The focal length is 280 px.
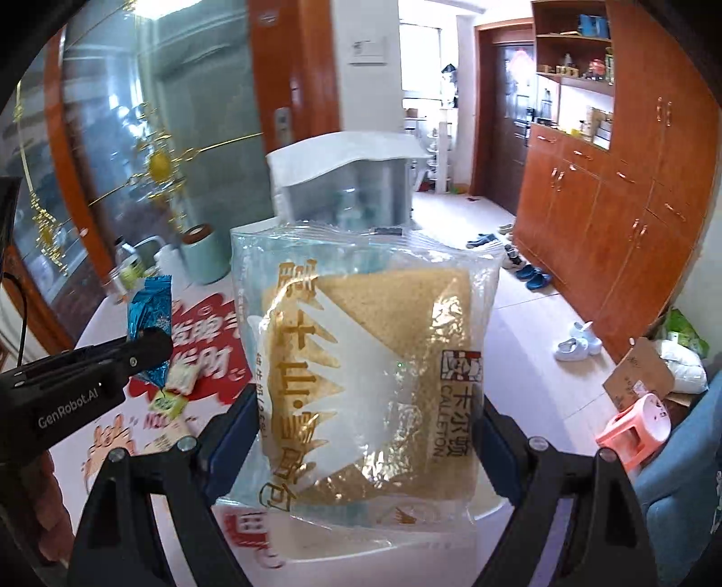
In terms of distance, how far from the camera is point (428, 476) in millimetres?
86

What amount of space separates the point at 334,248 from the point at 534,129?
7.044 feet

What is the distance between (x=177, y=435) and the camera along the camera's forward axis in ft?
1.113

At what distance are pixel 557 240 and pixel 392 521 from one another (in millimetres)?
2025

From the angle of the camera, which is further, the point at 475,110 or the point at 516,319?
the point at 475,110

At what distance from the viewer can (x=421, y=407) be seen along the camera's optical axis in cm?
9.0

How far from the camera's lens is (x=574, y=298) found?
145.5 cm

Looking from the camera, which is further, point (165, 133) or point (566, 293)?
point (566, 293)

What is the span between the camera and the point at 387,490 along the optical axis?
0.280 ft

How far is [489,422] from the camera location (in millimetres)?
83

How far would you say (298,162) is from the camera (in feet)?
1.429

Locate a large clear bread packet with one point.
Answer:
(368, 379)

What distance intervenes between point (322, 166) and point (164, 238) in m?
0.550

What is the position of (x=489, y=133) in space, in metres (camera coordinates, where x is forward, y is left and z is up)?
(2.384, -1.429, 1.978)

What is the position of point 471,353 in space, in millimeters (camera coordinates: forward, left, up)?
(91, -39, -15)

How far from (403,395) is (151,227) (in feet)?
2.810

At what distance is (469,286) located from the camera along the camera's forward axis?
9.6 centimetres

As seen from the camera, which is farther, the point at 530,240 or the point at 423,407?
the point at 530,240
